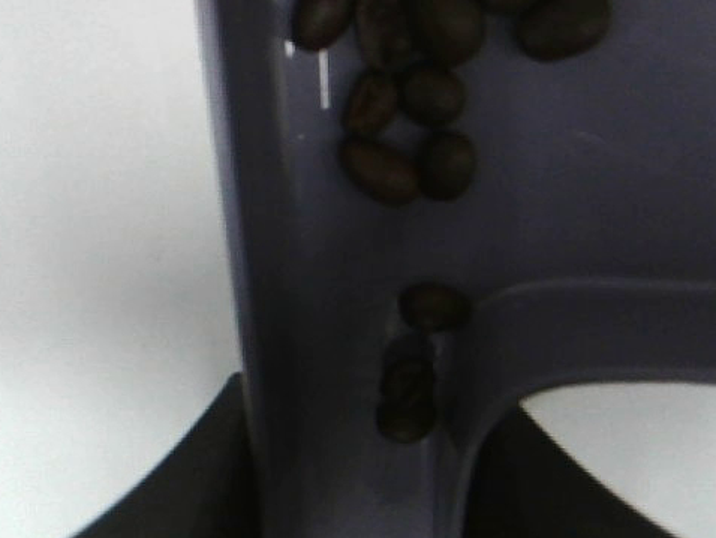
Depth-wise, the point at (3,409) or the coffee beans seen at (436,8): which comes first? Answer in JSON.
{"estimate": "coffee beans seen at (436,8)"}
I want to know how far the point at (110,321) is from the camera. [cm] Roughly is fine. Answer in JSON.
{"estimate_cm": 13}
What's the depth of the point at (393,406) in this frame in cm? Roughly is fine. Answer in JSON.
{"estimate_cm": 12}
Tell me which of the point at (180,417) and the point at (285,108) is more distant from the lens. Answer in JSON.
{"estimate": "point at (180,417)"}
Do you think the point at (66,182) or the point at (589,513) is closer to the camera? Answer in JSON.
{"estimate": "point at (589,513)"}
I'm wondering how far the coffee beans seen at (436,8) is from the point at (589,513). [cm] Roughly is fine. Answer in JSON.
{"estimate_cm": 6}
Estimate the real-world distance between the point at (110,321) and the point at (393,406). [cm] Roughly is fine. Answer in JSON.
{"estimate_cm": 5}
